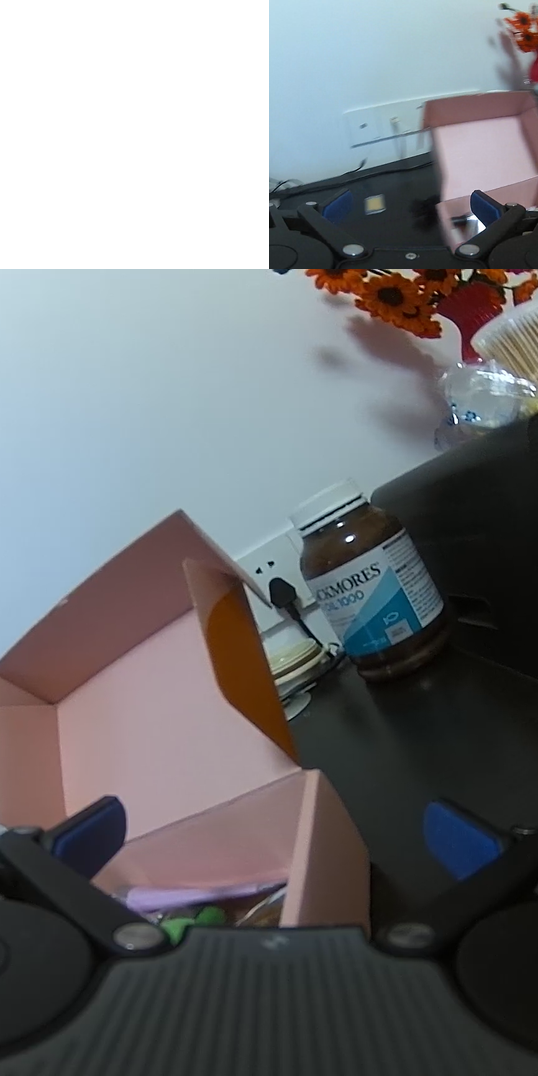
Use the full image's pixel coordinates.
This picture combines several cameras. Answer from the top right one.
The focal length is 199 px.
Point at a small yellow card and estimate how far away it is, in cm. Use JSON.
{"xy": [375, 203], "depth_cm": 36.0}
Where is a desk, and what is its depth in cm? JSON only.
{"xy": [395, 176], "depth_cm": 46.7}
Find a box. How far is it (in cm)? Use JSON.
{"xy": [495, 155], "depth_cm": 27.6}
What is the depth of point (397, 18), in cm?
47.0
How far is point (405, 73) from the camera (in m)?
0.521
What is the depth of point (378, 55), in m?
0.482
